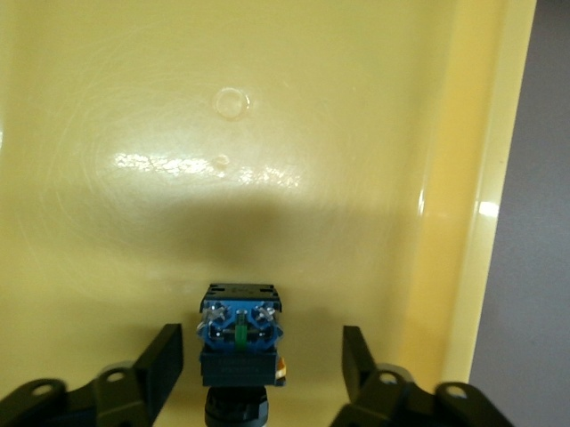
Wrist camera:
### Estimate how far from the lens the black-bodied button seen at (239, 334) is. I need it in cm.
approximately 14.8 cm

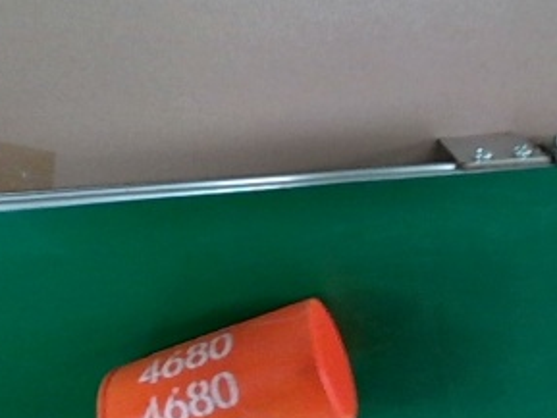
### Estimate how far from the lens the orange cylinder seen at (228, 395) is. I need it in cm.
approximately 24.6 cm

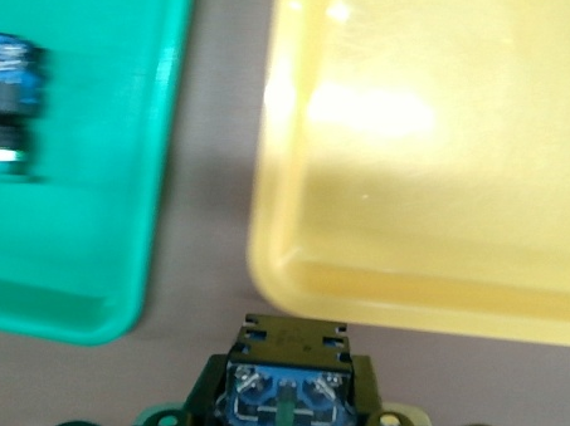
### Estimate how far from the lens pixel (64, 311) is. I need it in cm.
approximately 29.5 cm

